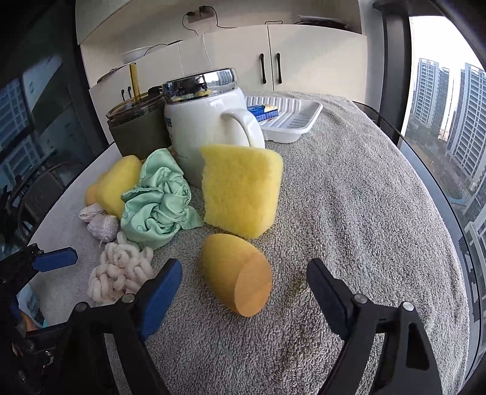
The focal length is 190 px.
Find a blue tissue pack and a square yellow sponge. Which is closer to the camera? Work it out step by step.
Blue tissue pack: at (262, 110), depth ≈ 30.9 cm
Square yellow sponge: at (241, 194), depth ≈ 13.1 cm
Depths: 13.1 < 30.9
Answer: square yellow sponge
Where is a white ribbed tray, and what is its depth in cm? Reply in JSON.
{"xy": [291, 121], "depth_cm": 31.8}
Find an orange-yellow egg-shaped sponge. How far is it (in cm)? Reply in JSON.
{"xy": [237, 273], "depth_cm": 9.3}
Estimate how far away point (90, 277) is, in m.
0.099
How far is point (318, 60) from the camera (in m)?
0.486
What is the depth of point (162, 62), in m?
0.591
